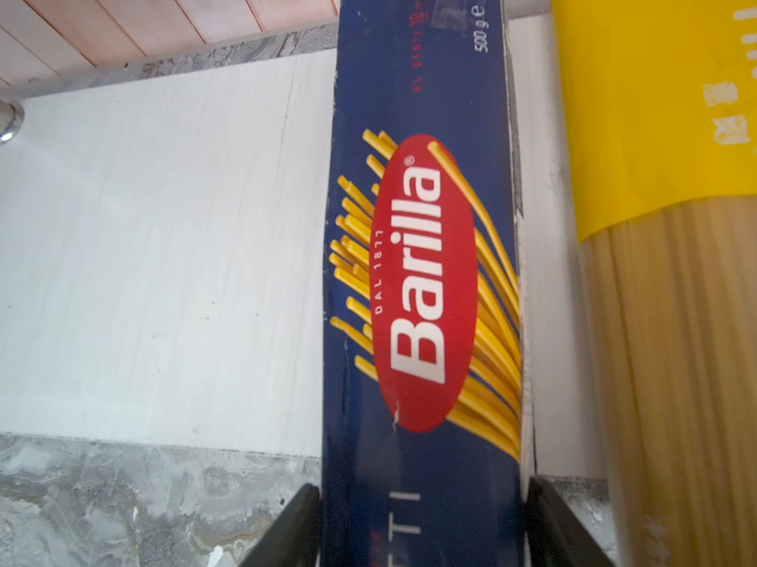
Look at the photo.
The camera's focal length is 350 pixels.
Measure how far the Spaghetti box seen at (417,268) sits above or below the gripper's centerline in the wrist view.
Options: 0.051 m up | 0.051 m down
0.051 m up
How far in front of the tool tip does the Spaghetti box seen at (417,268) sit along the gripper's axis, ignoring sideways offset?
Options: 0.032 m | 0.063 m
0.032 m
